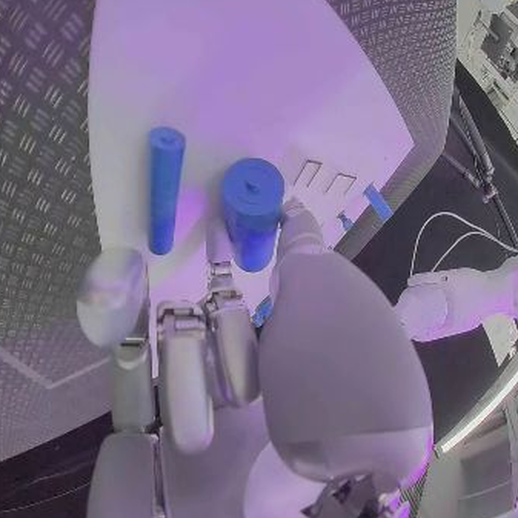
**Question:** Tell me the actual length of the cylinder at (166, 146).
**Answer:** 4.9 centimeters

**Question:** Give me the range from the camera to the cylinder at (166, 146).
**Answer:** 6.2 centimeters

